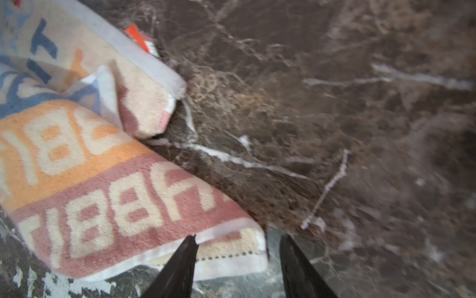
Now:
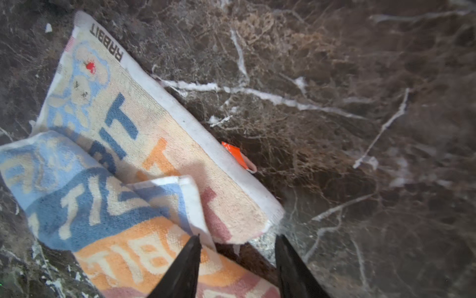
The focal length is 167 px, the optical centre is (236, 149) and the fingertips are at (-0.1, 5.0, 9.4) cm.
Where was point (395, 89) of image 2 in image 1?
[334, 150]
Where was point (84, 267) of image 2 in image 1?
out of view
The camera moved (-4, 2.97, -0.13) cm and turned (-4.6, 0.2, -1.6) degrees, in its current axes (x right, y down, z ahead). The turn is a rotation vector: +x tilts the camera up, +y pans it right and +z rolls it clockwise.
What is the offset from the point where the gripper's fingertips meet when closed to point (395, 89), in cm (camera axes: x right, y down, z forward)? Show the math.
Same point in image 1: (334, 150)
Lens distortion: small
With the camera's turn undone = (334, 150) rotated by (4.6, -0.2, 1.6) degrees = (334, 139)
Shift in x = 334 - 395 = -61 px
Pixels from centre = 334 - 236 = 98 px
Depth = (focal length * move right - pixels from centre * move ahead) / shift = (167 * (-4) - 98 * (-0.13)) / (-61) = (-668 - (-12.74)) / (-61) = -655.26 / (-61) = 10.7 cm
Right of the camera: about 10.2 cm
Down from the camera: about -3.6 cm
Offset = (right, down, depth) - fingertips = (10.2, -3.6, 10.7) - (-0.1, 5.0, 9.4) = (10.3, -8.6, 1.3) cm
Between the fingers? no
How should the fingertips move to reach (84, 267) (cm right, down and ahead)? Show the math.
Same point in image 1: out of view, so can't triangulate
Depth: about 16.3 cm
Right of the camera: about -15.0 cm
Down from the camera: about 10.9 cm
Offset = (right, down, depth) - fingertips = (-15.0, 10.9, 16.3) - (-0.1, 5.0, 9.4) = (-14.9, 5.9, 6.9) cm
Between the fingers? no
